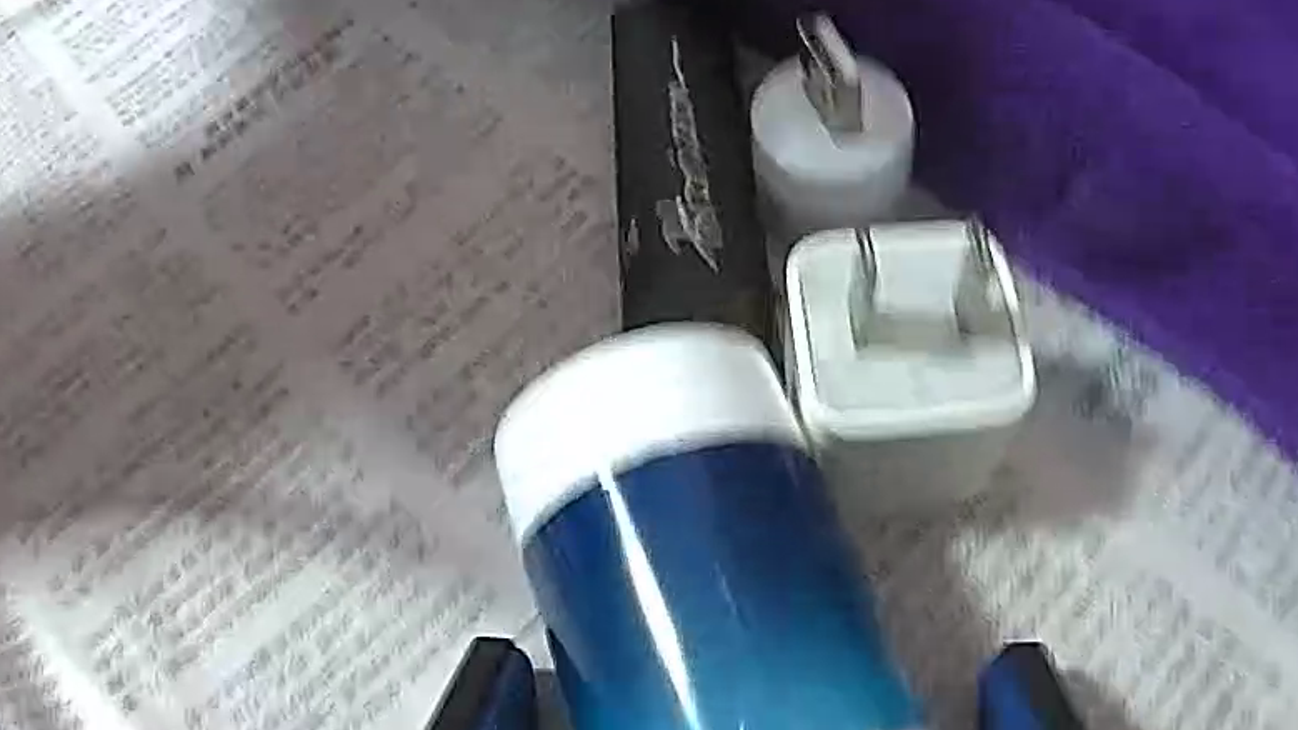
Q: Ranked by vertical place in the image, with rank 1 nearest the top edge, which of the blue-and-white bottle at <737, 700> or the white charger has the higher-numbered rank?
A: The blue-and-white bottle
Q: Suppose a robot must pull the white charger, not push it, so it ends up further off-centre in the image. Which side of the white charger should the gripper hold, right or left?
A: Right
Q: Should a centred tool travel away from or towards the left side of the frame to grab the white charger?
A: Away from
